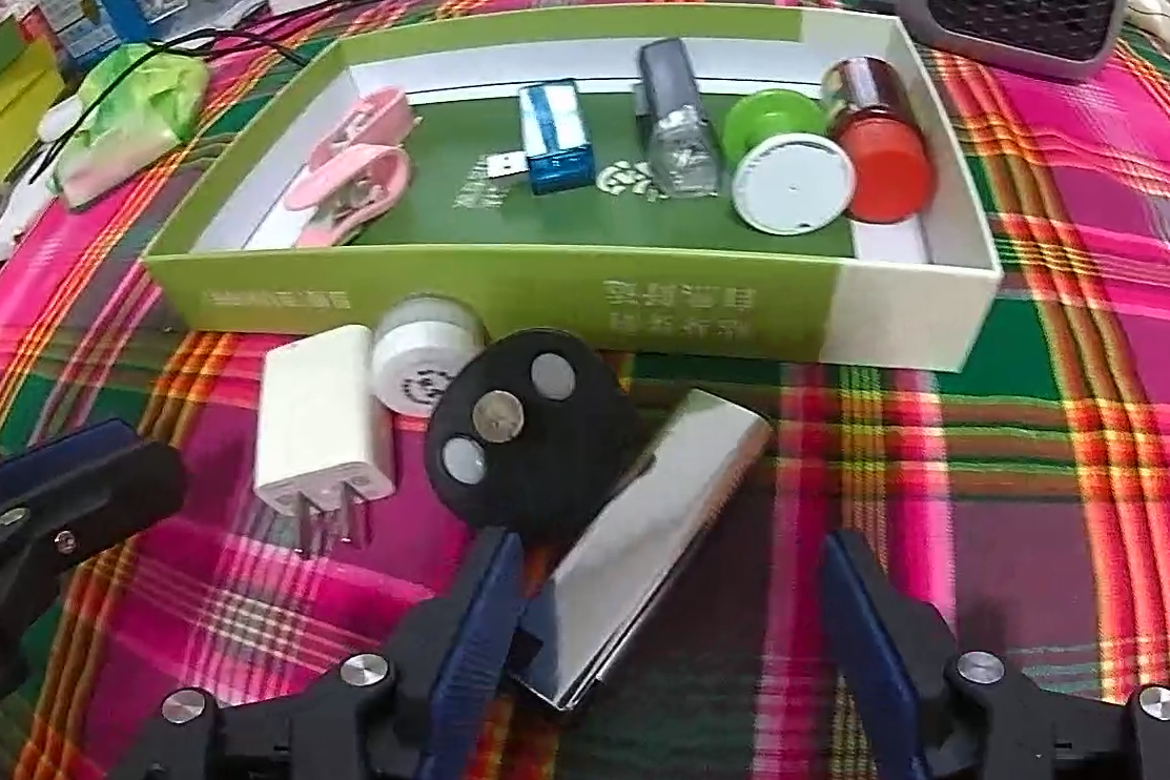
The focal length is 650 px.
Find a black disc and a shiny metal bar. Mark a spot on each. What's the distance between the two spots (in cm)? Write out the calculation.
Black disc: pixel (527, 440), depth ≈ 12.8 cm
Shiny metal bar: pixel (658, 547), depth ≈ 12.2 cm
Difference in the image plane ≈ 3.3 cm
Depth difference = 12.8 − 12.2 = 0.6 cm
Total distance = √(difference in the image plane² + depth difference²) = √(3.3² + 0.6²) = 3.4 cm
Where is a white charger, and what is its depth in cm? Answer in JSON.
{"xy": [322, 435], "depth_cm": 12.9}
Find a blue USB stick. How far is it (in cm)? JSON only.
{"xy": [555, 137], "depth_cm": 19.4}
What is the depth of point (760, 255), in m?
0.13
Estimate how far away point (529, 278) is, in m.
0.14
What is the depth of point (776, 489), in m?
0.14
